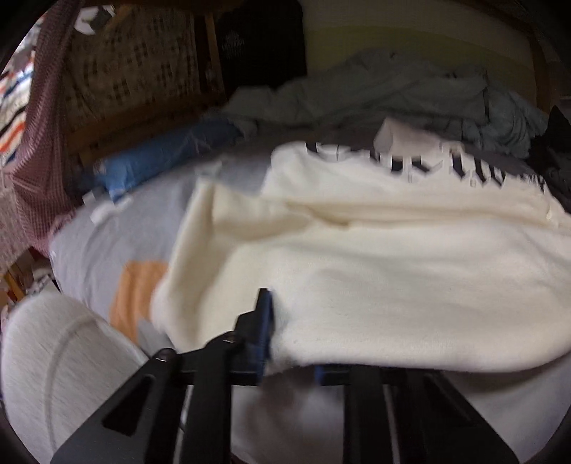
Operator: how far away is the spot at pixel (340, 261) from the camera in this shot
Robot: about 13.4 cm
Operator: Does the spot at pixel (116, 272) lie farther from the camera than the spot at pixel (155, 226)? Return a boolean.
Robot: false
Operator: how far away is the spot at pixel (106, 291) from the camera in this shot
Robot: about 18.8 cm
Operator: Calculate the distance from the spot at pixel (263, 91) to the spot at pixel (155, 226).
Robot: about 79.5 cm
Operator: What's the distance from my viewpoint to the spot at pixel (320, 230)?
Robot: about 19.0 cm
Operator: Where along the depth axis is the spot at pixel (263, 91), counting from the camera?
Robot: about 77.7 cm
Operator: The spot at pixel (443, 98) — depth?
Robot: about 50.9 cm
